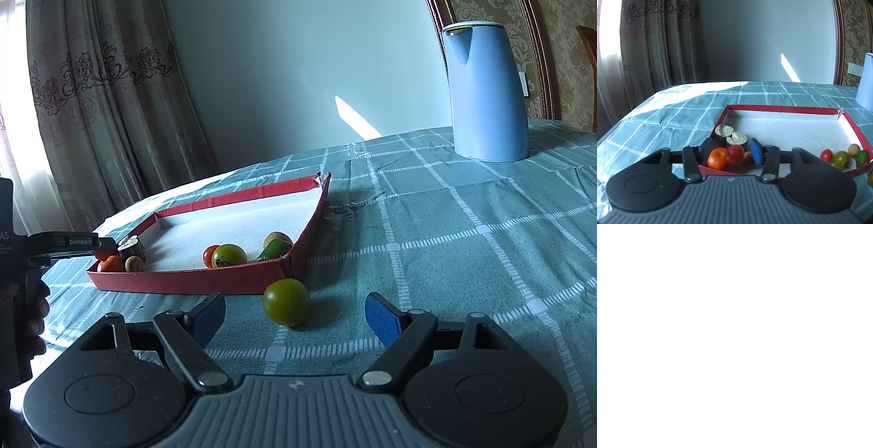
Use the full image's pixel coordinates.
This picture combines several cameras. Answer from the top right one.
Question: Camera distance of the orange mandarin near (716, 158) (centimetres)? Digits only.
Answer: 17.0

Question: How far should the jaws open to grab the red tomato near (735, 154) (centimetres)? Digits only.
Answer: 2.5

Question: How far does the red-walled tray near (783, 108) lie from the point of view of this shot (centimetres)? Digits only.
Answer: 29.2

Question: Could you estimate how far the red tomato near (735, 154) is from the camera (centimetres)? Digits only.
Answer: 16.6

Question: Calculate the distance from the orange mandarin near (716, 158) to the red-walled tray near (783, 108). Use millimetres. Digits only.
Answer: 202

